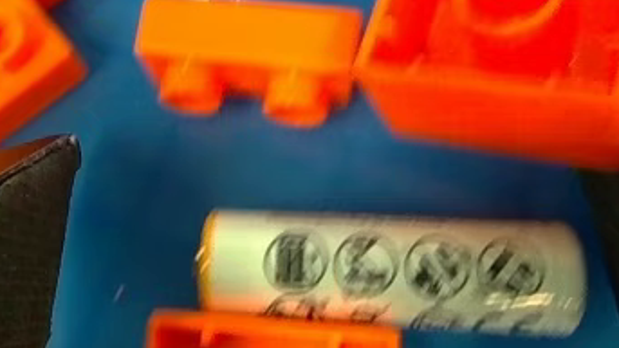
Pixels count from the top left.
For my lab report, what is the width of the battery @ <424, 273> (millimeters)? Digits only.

14

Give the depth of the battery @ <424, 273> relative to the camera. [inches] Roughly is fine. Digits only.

4

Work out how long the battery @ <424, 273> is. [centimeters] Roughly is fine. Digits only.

5

